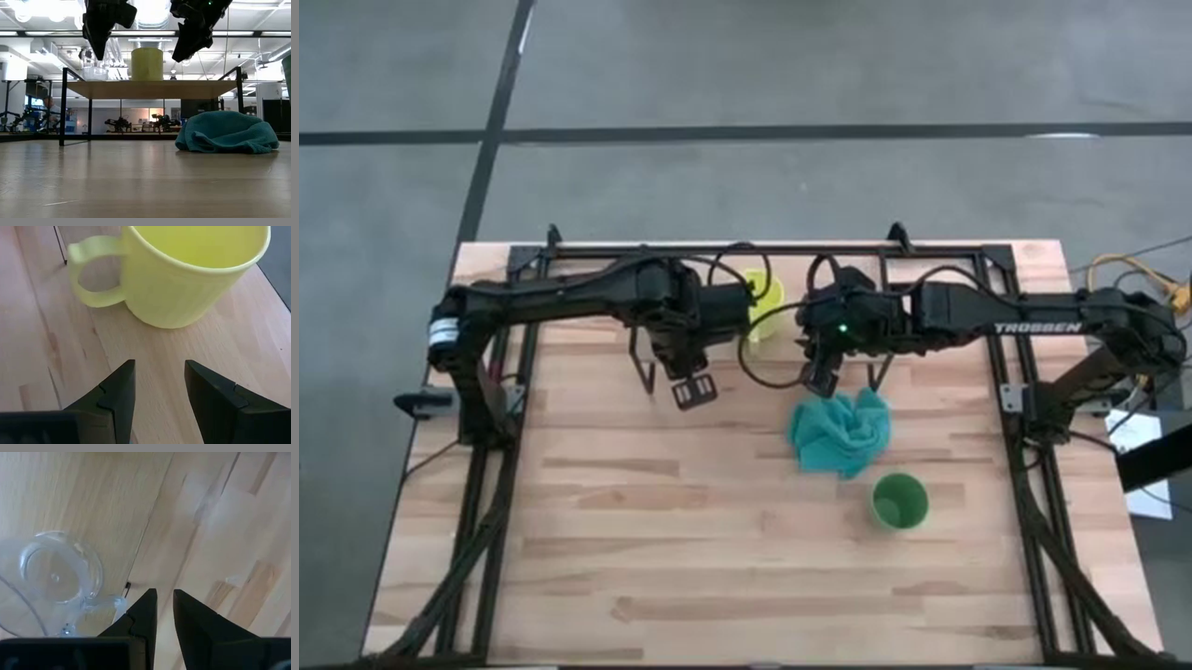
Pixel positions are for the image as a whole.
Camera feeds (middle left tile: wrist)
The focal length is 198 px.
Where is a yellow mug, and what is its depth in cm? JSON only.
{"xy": [189, 271], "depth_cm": 9.7}
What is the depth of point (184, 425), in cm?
15.3
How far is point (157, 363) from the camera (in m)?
0.167
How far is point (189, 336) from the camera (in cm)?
18.1
